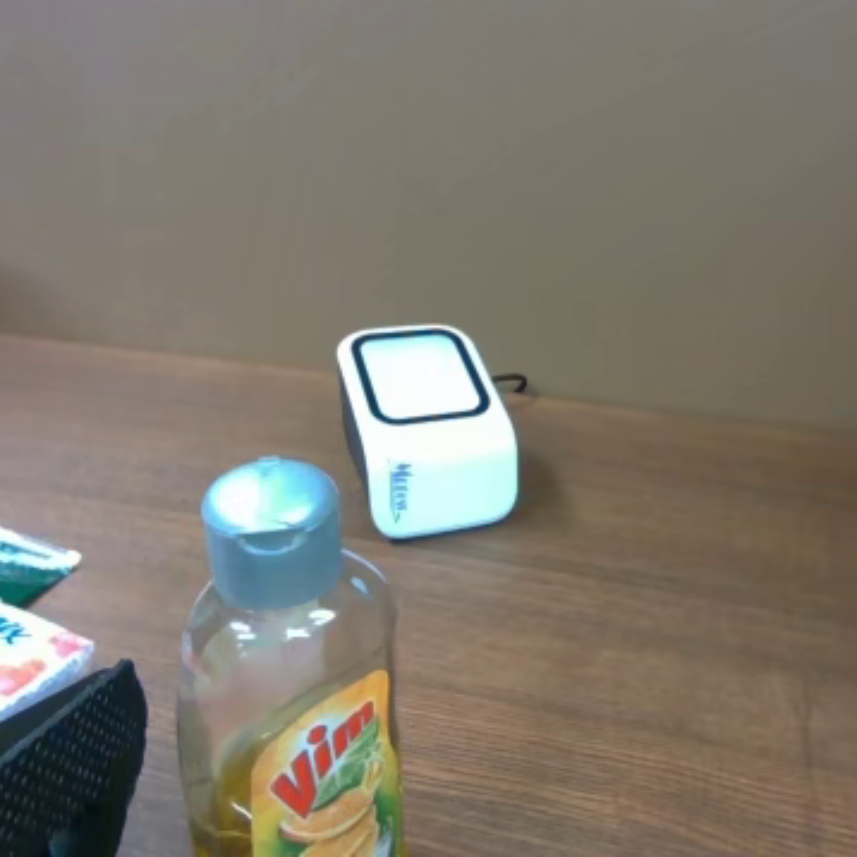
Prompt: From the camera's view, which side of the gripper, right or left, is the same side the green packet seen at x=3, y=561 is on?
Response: Left

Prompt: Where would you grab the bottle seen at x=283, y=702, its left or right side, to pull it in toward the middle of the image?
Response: Right

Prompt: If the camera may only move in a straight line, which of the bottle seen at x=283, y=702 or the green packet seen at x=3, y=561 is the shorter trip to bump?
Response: The bottle

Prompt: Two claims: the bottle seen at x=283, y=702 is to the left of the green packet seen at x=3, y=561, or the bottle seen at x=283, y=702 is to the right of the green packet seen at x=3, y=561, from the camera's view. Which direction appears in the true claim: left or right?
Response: Right

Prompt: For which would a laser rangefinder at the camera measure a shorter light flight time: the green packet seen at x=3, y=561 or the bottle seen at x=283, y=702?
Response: The bottle

